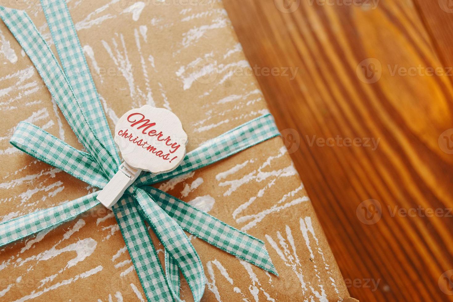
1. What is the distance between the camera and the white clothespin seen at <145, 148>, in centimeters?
It's roughly 17 centimeters from the lens.
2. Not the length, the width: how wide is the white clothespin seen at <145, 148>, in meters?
0.03 meters, roughly.
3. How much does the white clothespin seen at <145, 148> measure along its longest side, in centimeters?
Roughly 5 centimeters.
